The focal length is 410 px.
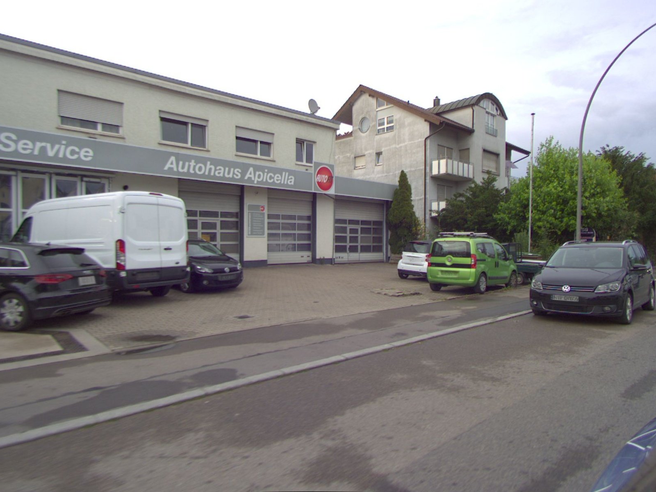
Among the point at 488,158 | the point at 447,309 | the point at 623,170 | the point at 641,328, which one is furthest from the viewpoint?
the point at 488,158

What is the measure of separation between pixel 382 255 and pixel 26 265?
1973cm

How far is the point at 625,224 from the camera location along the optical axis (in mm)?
21642

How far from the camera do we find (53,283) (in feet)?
21.7

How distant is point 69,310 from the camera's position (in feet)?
22.5

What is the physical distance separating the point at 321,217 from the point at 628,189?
19.6 m

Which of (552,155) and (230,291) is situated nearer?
(230,291)

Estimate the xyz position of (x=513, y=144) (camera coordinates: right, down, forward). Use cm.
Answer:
(1606, -855, 3594)

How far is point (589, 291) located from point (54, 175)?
15225 millimetres

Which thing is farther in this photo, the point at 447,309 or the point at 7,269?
the point at 447,309

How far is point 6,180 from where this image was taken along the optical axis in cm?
1226

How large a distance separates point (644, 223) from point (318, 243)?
19664 mm

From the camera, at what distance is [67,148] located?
12.5m

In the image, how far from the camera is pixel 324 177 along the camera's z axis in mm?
20038

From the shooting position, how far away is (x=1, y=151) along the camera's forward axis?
11.4m

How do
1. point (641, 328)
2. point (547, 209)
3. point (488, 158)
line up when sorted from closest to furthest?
point (641, 328)
point (547, 209)
point (488, 158)

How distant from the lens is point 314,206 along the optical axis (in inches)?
821

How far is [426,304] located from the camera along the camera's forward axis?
1025 cm

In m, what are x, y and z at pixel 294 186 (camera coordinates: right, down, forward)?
(-1.57, -2.64, 18.76)

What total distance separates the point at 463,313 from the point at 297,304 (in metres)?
3.77

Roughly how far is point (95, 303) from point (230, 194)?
10918 mm

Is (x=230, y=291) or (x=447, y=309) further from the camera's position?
(x=230, y=291)

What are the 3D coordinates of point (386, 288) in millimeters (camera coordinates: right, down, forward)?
(1844, 1290, 13027)
